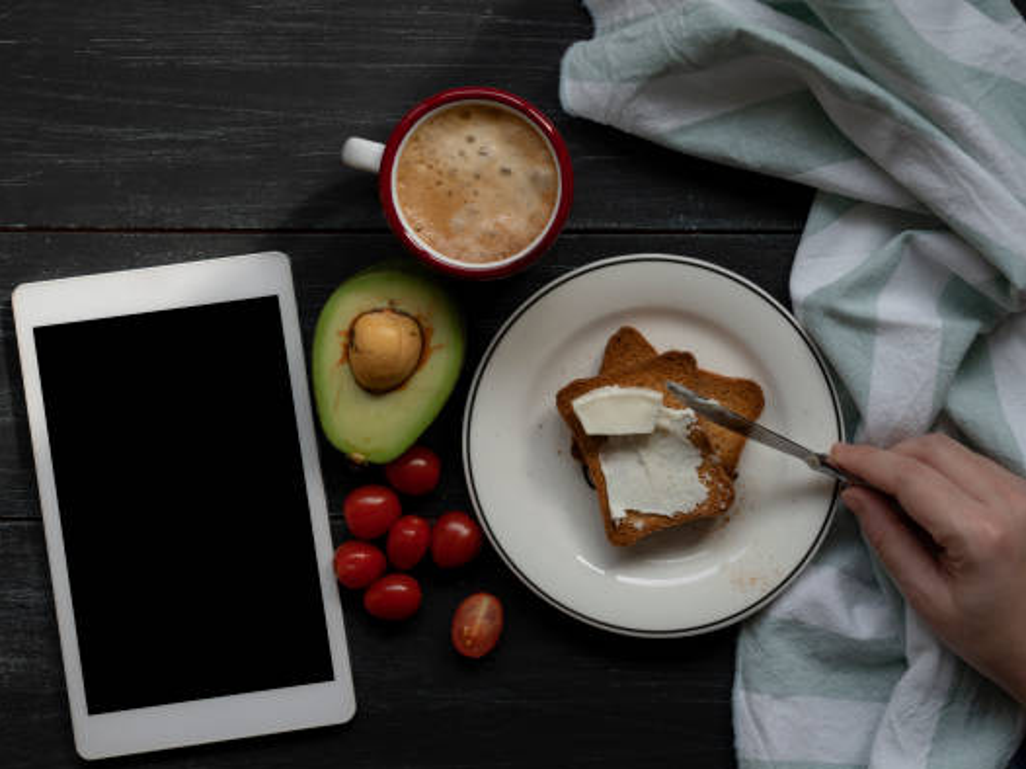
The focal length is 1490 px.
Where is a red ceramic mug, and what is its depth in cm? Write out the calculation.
Position in the image: (459, 188)
Opposite edges: (346, 141), (566, 213)
Size in pixels = sqrt((566 - 346)^2 + (213 - 141)^2) = 231 px
Real size: about 9.8 cm
Depth = focal length * real size / size in pixels = 1490 * 9.8 / 231 = 63.2 cm
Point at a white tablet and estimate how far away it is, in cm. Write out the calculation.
Position in the image: (182, 506)
Opposite edges: (147, 272), (217, 740)
Size in pixels = sqrt((217 - 147)^2 + (740 - 272)^2) = 473 px
Real size: about 21.7 cm
Depth = focal length * real size / size in pixels = 1490 * 21.7 / 473 = 68.4 cm
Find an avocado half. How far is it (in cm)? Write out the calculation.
Position in the image: (420, 369)
Opposite edges: (359, 461), (410, 264)
Size in pixels = sqrt((410 - 359)^2 + (461 - 264)^2) = 203 px
Real size: about 9.0 cm
Depth = focal length * real size / size in pixels = 1490 * 9.0 / 203 = 66.1 cm
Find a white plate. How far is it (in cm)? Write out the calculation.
Position in the image: (554, 481)
Opposite edges: (582, 270), (710, 629)
Size in pixels = sqrt((710 - 582)^2 + (629 - 270)^2) = 381 px
Real size: about 17.2 cm
Depth = focal length * real size / size in pixels = 1490 * 17.2 / 381 = 67.3 cm
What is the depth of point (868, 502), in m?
0.642
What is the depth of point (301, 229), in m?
0.685
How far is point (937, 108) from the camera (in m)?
0.640
